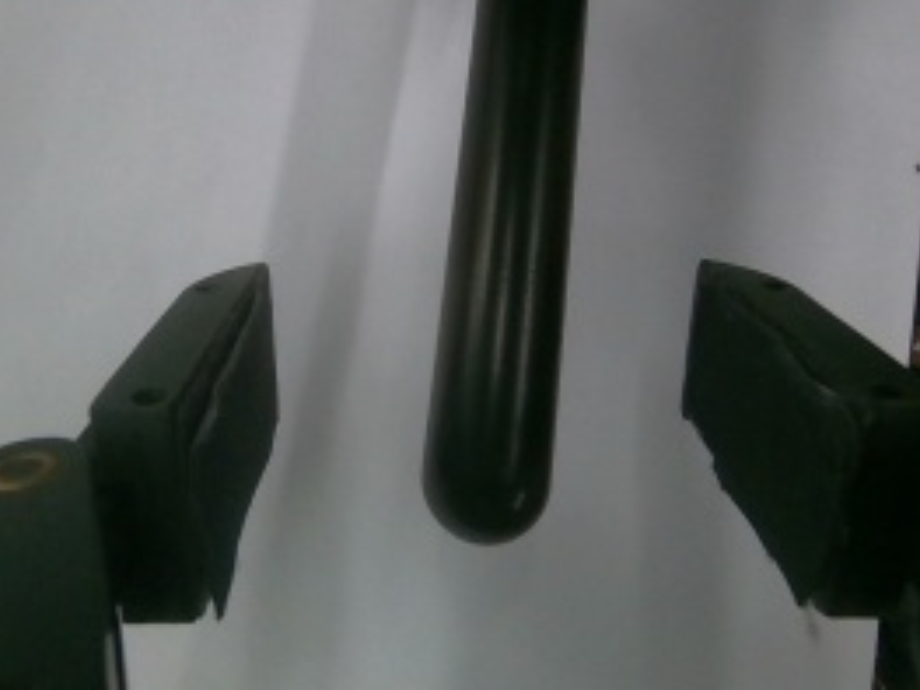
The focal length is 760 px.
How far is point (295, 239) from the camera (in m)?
0.147
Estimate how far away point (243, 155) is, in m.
0.149
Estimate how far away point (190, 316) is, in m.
0.085
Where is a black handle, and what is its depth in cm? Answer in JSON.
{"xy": [487, 450], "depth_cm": 9.1}
